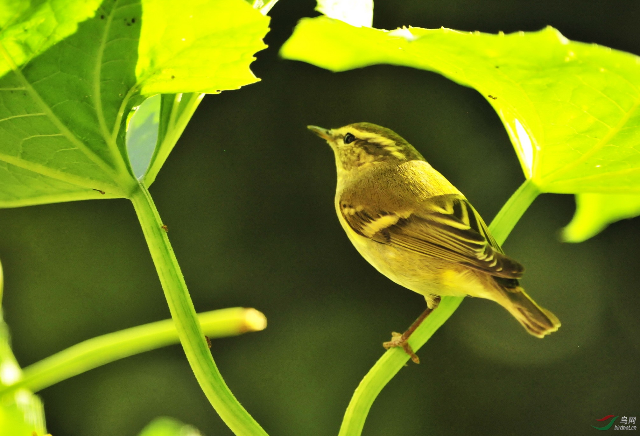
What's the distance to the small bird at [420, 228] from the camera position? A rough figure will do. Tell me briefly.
From the lens, the small bird at [420, 228] is about 24cm away.
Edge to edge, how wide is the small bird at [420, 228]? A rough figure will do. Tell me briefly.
Side to side, the width of the small bird at [420, 228] is about 3cm.
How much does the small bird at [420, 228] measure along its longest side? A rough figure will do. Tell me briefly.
Along its longest axis, the small bird at [420, 228] measures 10cm.
